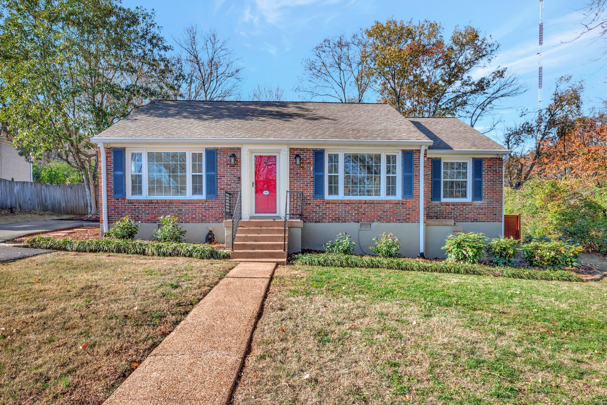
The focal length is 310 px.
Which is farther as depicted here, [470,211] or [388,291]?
[470,211]

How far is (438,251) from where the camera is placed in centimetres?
946

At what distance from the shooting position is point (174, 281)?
5367 mm

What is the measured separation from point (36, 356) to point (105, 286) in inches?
82.0

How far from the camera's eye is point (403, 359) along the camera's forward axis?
3094 millimetres

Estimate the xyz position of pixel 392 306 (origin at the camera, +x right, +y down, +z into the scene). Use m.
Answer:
(1.32, 1.55, 4.54)

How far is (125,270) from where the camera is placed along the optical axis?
19.3ft

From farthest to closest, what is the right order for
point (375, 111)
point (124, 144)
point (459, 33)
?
point (459, 33) → point (375, 111) → point (124, 144)

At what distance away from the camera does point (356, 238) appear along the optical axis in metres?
9.02

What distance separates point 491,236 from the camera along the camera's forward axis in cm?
1010

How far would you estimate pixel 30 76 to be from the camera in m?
12.5

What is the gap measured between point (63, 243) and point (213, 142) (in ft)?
15.0

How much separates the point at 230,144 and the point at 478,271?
7.31 meters

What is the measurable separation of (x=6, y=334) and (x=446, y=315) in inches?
210

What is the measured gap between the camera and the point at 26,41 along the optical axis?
42.5ft

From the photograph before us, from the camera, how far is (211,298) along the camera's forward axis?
4688mm

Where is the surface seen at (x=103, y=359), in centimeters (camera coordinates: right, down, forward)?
(-193, 151, 295)

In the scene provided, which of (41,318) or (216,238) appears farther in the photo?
(216,238)

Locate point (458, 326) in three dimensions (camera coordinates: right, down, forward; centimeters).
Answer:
(199, 158, 391)

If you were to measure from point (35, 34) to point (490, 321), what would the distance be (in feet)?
61.1

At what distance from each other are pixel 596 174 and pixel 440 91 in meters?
11.1

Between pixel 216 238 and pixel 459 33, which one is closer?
pixel 216 238

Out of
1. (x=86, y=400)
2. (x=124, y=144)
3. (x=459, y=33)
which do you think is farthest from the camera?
(x=459, y=33)
